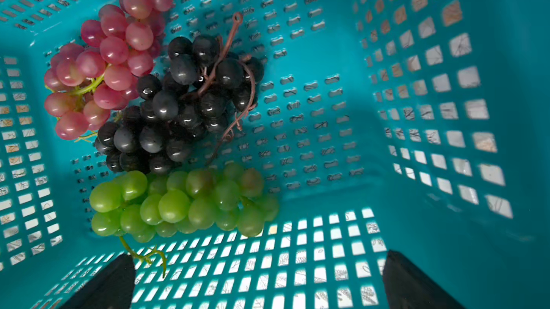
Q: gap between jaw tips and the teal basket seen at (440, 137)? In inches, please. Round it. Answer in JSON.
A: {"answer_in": 4}
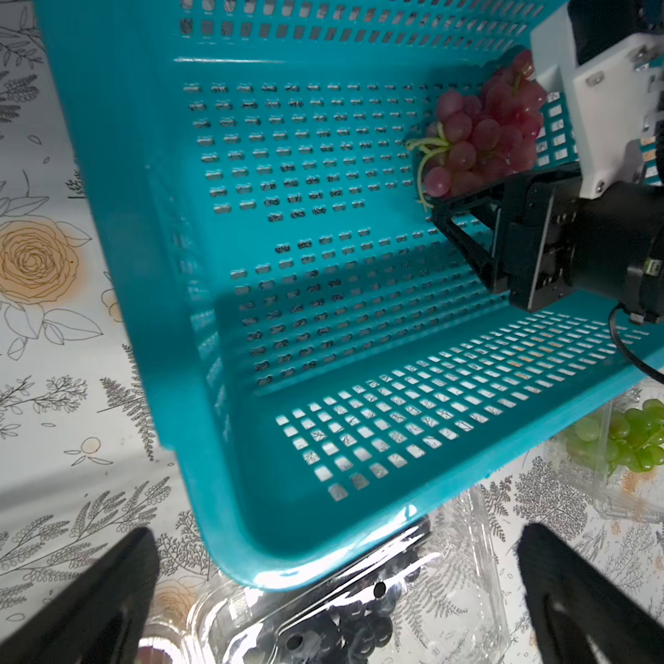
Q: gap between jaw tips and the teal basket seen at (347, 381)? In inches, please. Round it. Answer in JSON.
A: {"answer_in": 6}
